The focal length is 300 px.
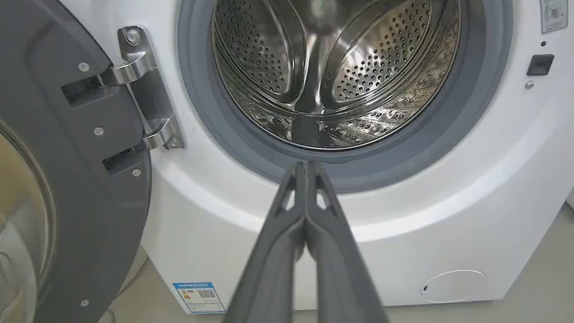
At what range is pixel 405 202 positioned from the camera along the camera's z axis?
0.418m

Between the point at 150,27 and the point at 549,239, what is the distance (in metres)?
0.891

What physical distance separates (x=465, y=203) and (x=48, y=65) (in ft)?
1.545

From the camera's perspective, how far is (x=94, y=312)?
35.1cm

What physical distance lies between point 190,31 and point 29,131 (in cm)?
15.7

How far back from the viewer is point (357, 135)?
478 mm

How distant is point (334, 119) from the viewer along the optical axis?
0.488 meters

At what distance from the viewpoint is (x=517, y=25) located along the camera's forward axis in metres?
0.271

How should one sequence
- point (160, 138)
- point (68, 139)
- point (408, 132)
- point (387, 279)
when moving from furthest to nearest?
point (387, 279) > point (408, 132) > point (160, 138) > point (68, 139)

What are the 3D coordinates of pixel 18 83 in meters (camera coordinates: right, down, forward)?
(-0.200, -0.058, 0.230)

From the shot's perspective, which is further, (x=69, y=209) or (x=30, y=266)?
(x=69, y=209)

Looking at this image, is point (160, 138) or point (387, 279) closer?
point (160, 138)

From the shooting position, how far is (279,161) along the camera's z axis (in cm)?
41.1

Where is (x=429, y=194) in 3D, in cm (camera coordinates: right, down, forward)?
(19.8, 4.7, 40.8)

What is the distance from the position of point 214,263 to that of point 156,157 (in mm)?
206

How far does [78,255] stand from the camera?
312mm

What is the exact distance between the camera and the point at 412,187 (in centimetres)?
40.2

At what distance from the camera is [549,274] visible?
593 mm

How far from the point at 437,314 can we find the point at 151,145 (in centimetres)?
58.5

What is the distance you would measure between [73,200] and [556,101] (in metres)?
0.506

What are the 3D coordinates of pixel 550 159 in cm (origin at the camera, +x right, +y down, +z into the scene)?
(32.0, -0.2, 33.6)

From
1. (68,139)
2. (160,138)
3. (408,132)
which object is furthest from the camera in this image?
(408,132)

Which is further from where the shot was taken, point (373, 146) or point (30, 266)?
point (373, 146)
